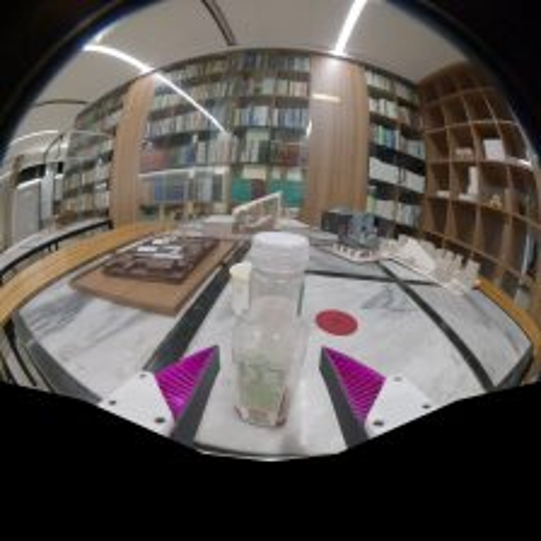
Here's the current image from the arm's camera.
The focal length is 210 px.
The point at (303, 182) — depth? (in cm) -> Around 228.1 cm
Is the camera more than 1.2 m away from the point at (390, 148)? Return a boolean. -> True
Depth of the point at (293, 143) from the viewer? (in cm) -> Around 213.2 cm
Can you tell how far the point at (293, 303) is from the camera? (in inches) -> Around 5.8 in
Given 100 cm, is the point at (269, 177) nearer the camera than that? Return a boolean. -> False
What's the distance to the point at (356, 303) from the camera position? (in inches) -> Around 19.5 in
